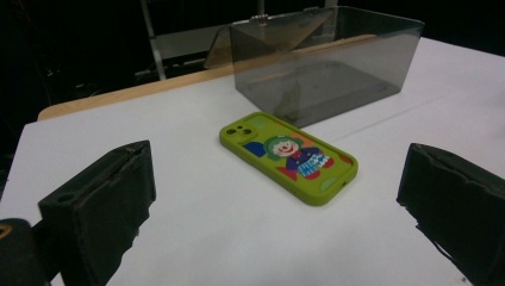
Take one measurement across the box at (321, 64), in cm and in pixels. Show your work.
True size: about 25.4 cm
Edge pixels: (235, 77), (413, 52)
Apparent size = sqrt((413 - 235)^2 + (77 - 52)^2) = 180 px
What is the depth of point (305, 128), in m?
0.33
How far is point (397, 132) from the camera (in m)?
0.32
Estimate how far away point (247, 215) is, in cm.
22.8
